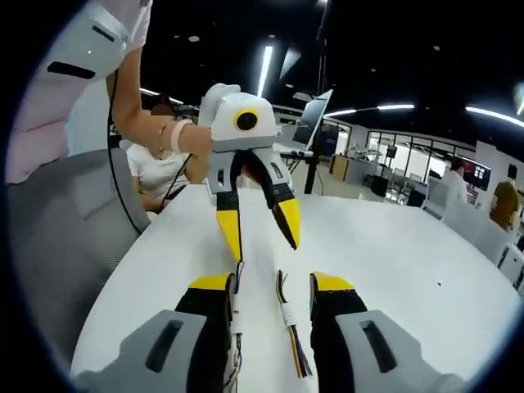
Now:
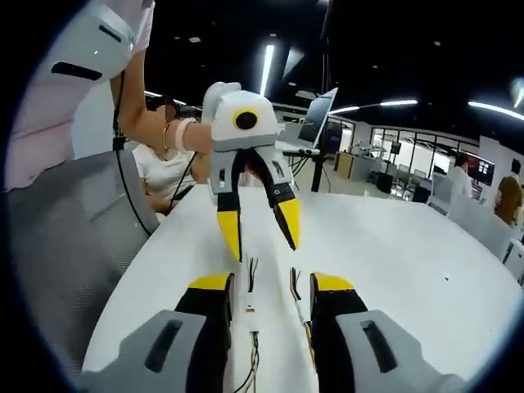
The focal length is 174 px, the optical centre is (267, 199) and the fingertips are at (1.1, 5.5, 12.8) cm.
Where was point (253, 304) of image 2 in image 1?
[238, 306]
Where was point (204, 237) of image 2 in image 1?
[202, 236]
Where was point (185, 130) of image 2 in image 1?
[181, 132]
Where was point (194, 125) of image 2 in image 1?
[190, 127]
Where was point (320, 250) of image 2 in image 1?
[314, 252]
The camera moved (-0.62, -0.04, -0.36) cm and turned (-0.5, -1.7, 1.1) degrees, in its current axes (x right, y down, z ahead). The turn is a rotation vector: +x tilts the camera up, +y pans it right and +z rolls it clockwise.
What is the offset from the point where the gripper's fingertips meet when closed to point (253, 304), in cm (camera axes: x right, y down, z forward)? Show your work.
In image 1: (238, 306)
Lens distortion: too large to triangulate
Estimated depth ~ 18.1 cm
Right of the camera ~ -1.7 cm
Down from the camera ~ 12.7 cm
From the fingertips = (right, down, depth) - fingertips = (-1.7, 12.7, 18.1) - (1.1, 5.5, 12.8) = (-2.8, 7.2, 5.3) cm
If I closed now, would that point be between the fingertips? no
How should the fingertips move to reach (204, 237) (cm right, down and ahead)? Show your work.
In image 1: (202, 236)
Lens distortion: small
Without the rotation = (202, 236) rotated by (0.5, 1.7, -1.1) degrees = (209, 235)
Parallax in x = 209 - 204 = 5 px, too small to triangulate
Estimated depth ~ 29.9 cm
Right of the camera ~ -11.7 cm
Down from the camera ~ 6.8 cm
From the fingertips = (right, down, depth) - fingertips = (-11.7, 6.8, 29.9) - (1.1, 5.5, 12.8) = (-12.8, 1.3, 17.1) cm
If I closed now, would that point be between the fingertips? no
